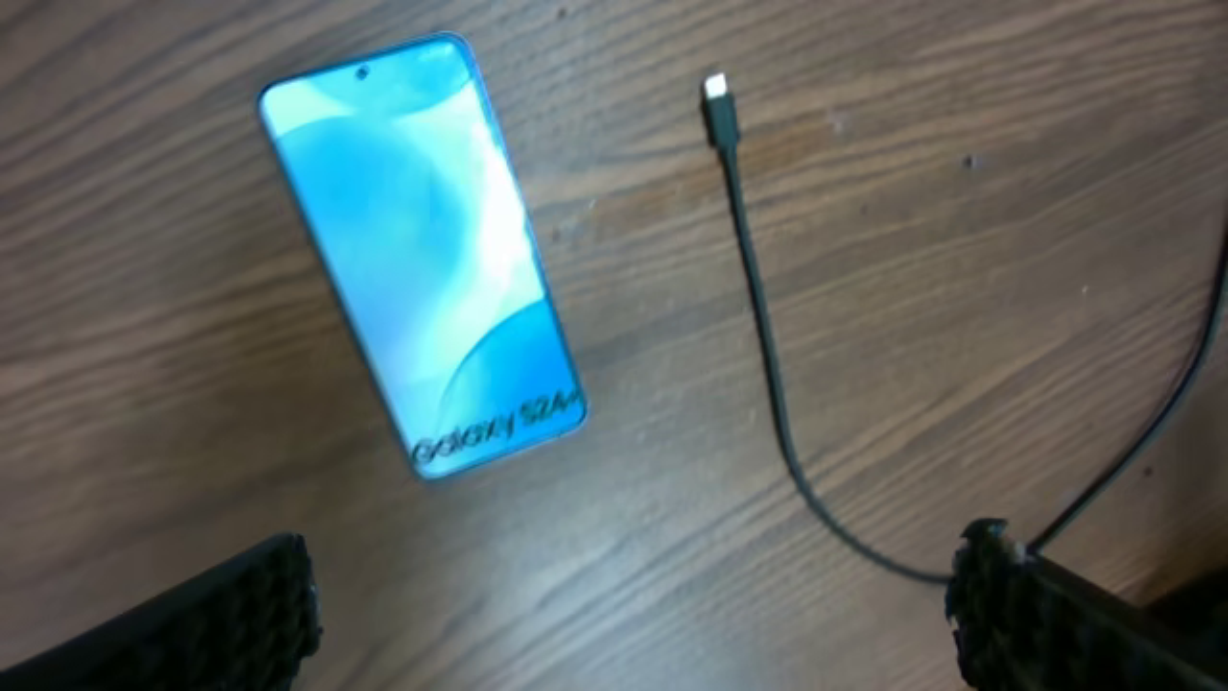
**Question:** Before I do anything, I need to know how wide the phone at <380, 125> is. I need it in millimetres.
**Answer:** 76 mm wide.

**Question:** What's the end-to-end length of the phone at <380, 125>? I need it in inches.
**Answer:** I'd put the phone at <380, 125> at 6.1 in.

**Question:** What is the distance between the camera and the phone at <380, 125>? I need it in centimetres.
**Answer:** Looks like 21.9 cm.

